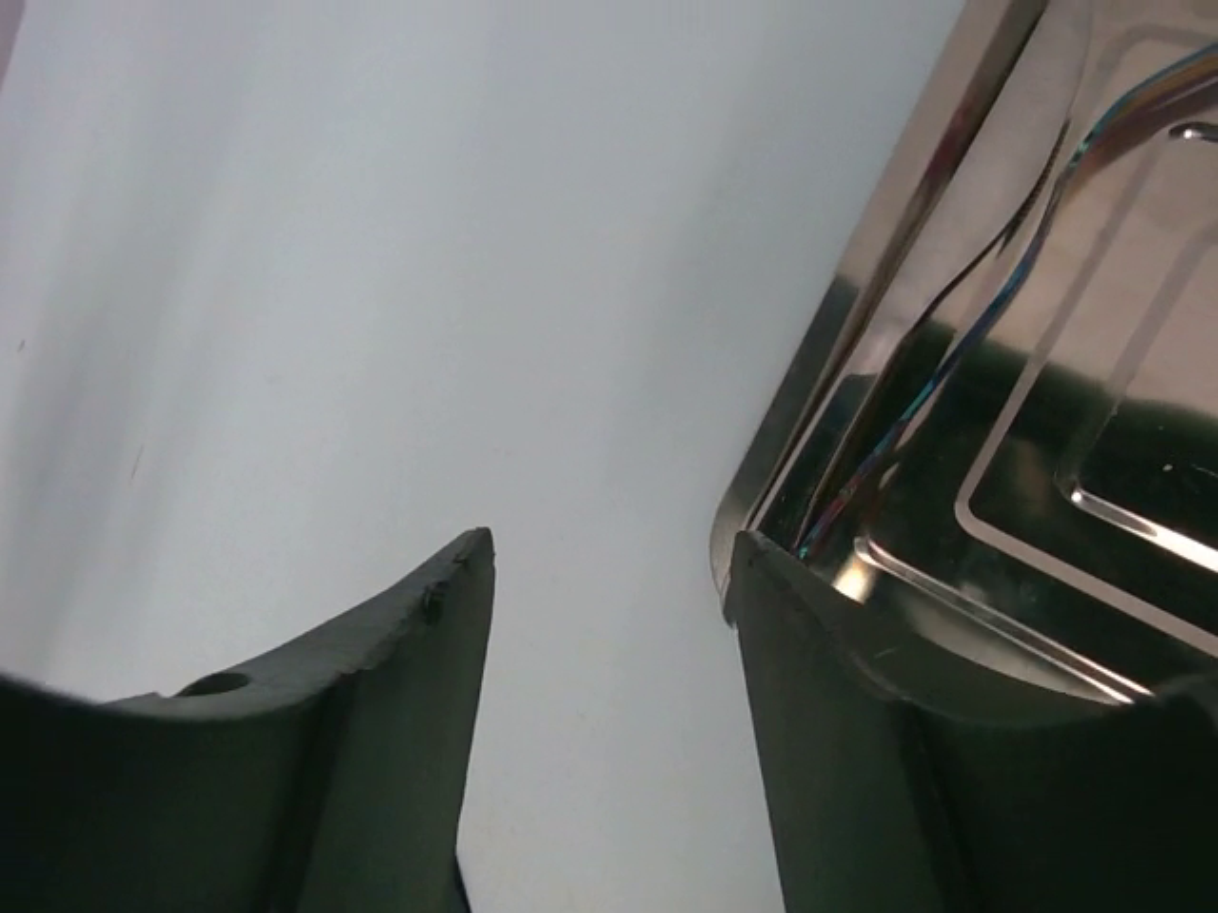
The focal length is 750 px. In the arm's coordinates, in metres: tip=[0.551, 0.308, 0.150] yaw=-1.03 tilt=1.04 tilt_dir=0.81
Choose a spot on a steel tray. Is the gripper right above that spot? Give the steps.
Steel tray: pixel (866, 314)
Going straight down, the gripper lands at: (764, 538)
Offset right in the image ~ 0.038 m
Offset up in the image ~ 0.073 m
Image right, in the arm's axes = (cos(yaw), sin(yaw)) = (cos(-1.03), sin(-1.03)) = (0.515, -0.857)
Image up, in the arm's axes = (-sin(yaw), cos(yaw)) = (0.857, 0.515)
Move = offset right * image right + offset up * image up = 0.038 * (0.515, -0.857) + 0.073 * (0.857, 0.515) = (0.082, 0.005) m
New position = tip + move = (0.551, 0.308) + (0.082, 0.005) = (0.633, 0.313) m
Distance to move = sqrt(0.082**2 + 0.005**2) = 0.082 m
Lined up (within 0.02 m)? 0.082 >= 0.02, so no
